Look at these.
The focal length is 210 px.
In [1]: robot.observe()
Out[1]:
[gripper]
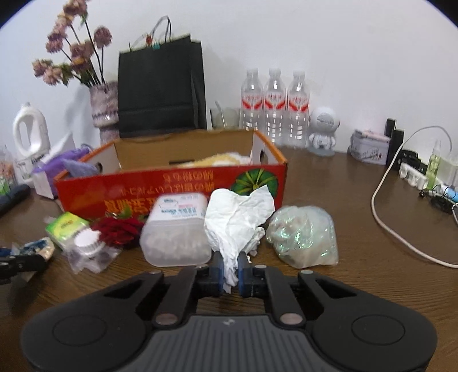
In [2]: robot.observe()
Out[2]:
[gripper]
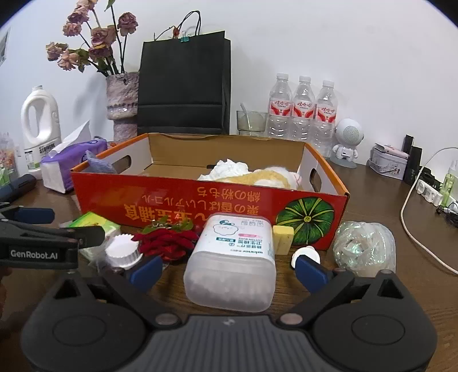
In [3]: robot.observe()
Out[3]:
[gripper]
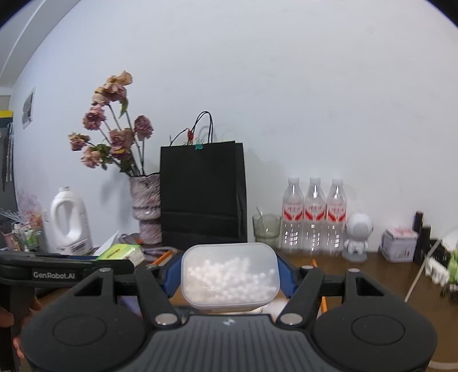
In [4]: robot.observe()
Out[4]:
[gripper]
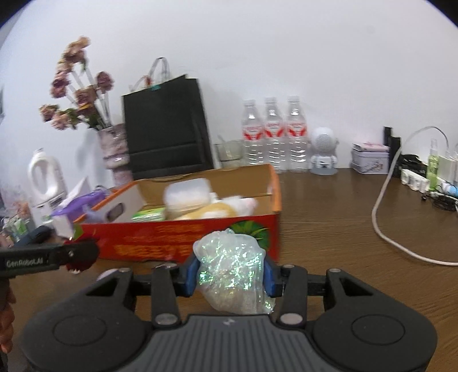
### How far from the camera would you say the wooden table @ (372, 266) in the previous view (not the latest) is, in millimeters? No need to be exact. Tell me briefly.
Roughly 476mm.

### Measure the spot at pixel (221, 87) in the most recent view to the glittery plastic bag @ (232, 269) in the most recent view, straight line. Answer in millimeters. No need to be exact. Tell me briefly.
I'd say 621mm.

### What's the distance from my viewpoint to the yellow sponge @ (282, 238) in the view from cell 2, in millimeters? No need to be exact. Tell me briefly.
Close to 200mm.

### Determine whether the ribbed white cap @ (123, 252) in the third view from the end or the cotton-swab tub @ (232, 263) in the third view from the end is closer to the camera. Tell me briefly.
The cotton-swab tub is the nearer one.

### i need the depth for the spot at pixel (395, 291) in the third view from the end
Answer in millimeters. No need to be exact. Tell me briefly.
Around 64mm.

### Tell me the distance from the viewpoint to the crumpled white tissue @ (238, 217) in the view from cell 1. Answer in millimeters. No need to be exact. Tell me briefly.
152mm from the camera.

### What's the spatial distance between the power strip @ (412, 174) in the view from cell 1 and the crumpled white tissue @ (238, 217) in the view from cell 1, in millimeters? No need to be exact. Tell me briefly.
494mm or so.

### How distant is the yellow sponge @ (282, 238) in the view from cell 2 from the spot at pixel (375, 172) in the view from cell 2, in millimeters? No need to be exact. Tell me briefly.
495mm

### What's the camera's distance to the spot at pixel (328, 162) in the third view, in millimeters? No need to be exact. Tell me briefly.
That's 564mm.

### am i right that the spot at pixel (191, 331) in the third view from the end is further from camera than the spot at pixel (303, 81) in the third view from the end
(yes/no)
no

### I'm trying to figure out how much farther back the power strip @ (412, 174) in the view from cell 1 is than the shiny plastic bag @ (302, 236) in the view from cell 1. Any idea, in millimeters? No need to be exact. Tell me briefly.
201mm farther.

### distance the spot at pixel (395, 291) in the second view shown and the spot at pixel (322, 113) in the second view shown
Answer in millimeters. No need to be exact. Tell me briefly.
The distance is about 538mm.

